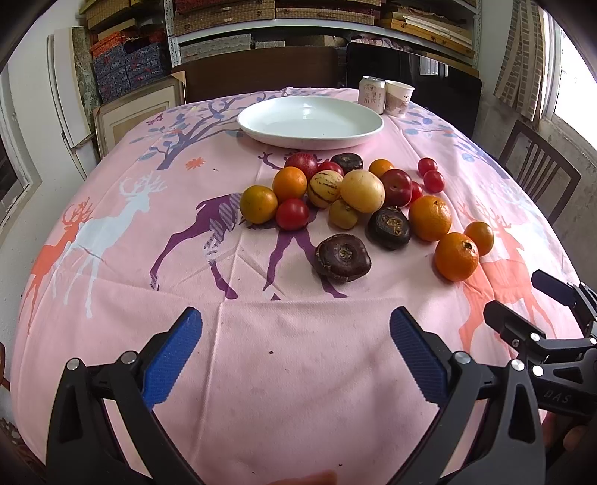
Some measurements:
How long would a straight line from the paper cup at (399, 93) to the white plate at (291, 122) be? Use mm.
Looks like 272 mm.
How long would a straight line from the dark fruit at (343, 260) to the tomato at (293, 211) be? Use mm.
Looks like 67 mm.
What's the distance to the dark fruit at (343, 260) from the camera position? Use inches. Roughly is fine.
Maybe 7 in.
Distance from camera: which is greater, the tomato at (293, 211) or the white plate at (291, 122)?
That would be the white plate.
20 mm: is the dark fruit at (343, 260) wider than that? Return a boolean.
true
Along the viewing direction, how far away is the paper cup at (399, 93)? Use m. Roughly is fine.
About 0.40 m.
